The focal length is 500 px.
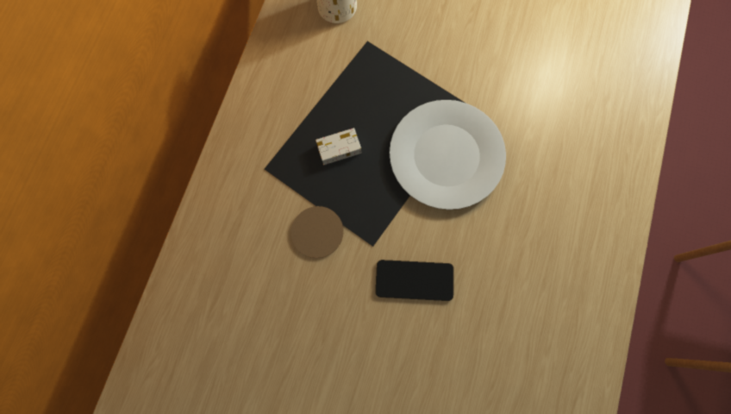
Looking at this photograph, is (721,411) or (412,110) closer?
(412,110)

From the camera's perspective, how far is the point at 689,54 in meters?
2.084

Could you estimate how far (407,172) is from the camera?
3.245 feet

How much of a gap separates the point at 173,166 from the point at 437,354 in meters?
0.785

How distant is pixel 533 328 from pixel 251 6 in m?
1.121

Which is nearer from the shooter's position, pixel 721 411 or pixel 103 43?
pixel 103 43

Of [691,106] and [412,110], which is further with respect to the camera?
[691,106]

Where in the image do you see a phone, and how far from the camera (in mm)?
(415,280), 941 mm

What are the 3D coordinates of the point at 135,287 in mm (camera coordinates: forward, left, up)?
(1239, 566, -199)

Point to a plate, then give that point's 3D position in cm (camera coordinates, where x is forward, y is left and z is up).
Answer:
(447, 154), at (100.4, -16.5, 10.4)

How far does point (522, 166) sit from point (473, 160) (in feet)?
0.324

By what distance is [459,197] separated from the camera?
38.31 inches

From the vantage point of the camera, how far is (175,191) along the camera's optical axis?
1.295 metres

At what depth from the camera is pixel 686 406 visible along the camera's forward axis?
175.0cm

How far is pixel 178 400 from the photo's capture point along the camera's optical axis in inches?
35.61

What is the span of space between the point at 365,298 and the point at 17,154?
612 mm

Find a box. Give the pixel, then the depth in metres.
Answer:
(339, 146), 0.988 metres

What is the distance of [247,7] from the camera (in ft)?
4.575

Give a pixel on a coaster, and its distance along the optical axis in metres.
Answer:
[316, 232], 0.970 metres

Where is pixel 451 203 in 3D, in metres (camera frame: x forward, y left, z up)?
(0.969, -0.165, 0.007)

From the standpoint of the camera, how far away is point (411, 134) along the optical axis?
3.315 feet
